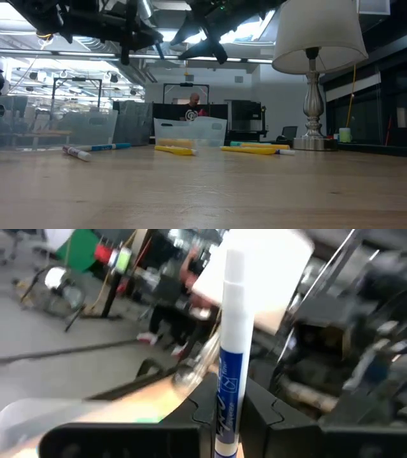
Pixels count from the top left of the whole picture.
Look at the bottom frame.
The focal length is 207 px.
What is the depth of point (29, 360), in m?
1.68
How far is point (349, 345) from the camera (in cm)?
16.9
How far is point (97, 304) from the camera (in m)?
3.46
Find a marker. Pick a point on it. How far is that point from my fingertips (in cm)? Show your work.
Where the fingertips would meet: at (224, 381), depth ~ 11.0 cm
Marker: at (230, 350), depth ~ 7.1 cm
Ahead = object depth - fingertip depth = 7.1 - 11.0 = -3.9 cm
Right of the fingertips ~ -0.2 cm
Down from the fingertips ~ -1.7 cm
Total distance = sqrt(ahead**2 + right**2 + down**2) = sqrt((-3.9)**2 + (-0.2)**2 + (-1.7)**2) = 4.3 cm
